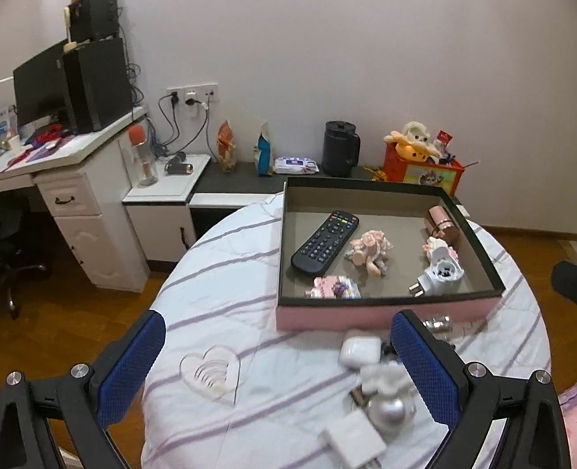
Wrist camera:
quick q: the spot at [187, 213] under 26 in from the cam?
no

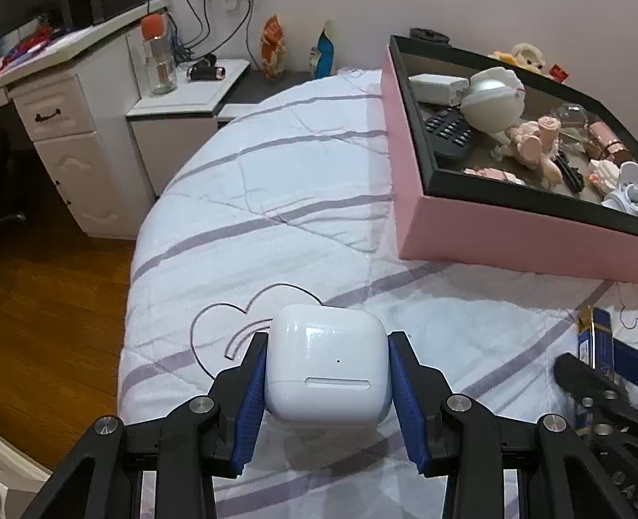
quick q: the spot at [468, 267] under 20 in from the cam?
yes

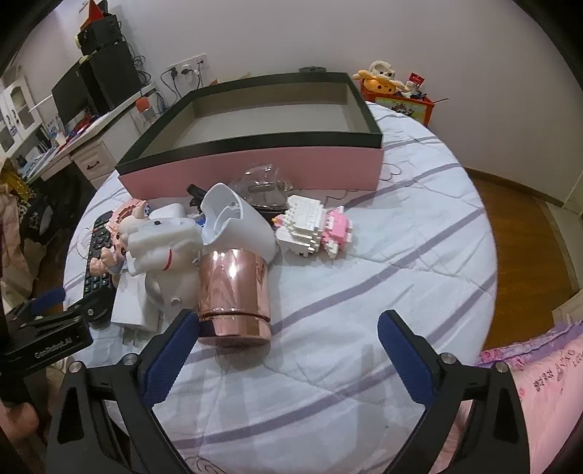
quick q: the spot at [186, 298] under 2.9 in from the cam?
no

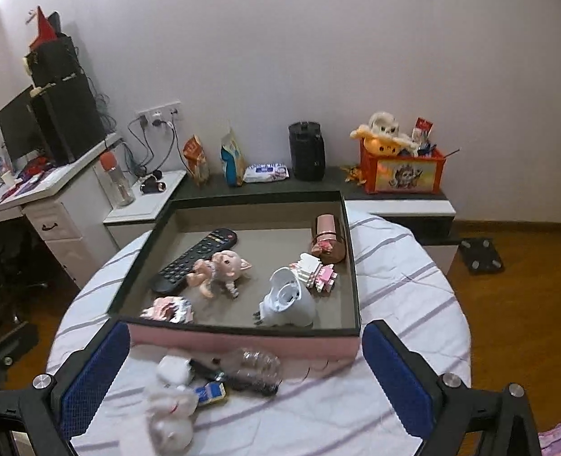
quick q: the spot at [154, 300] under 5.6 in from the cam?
no

